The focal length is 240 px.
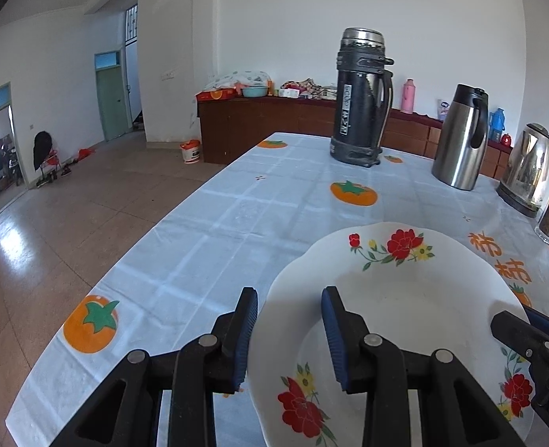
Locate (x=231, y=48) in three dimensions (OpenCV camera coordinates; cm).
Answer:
(-54.9, -209.9, 233.8)

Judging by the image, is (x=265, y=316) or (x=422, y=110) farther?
(x=422, y=110)

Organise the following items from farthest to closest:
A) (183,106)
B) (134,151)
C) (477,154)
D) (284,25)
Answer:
(134,151), (183,106), (284,25), (477,154)

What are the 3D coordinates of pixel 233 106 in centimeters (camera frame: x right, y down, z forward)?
(-43.1, -120.0, 227.8)

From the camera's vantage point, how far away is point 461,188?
46.1cm

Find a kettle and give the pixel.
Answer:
(526, 168)

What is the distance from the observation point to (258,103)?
7.131ft

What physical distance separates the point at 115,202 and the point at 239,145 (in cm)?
145.9

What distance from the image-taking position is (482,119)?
13.00 inches

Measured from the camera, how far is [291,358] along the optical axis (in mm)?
97

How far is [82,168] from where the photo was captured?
10.324 feet

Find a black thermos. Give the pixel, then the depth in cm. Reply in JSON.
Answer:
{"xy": [360, 97], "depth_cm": 45.8}

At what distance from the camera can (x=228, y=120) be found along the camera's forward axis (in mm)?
2387

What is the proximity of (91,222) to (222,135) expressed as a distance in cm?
164.2

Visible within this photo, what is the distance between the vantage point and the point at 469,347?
3.96 inches

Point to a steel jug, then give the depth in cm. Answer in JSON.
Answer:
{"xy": [463, 137], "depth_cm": 40.8}

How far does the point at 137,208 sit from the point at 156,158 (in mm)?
1408

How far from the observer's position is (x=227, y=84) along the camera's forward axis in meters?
2.27

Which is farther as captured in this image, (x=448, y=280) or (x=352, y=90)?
(x=352, y=90)

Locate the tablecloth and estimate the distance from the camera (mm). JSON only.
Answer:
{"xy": [269, 212], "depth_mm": 372}

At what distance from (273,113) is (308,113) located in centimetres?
35.2
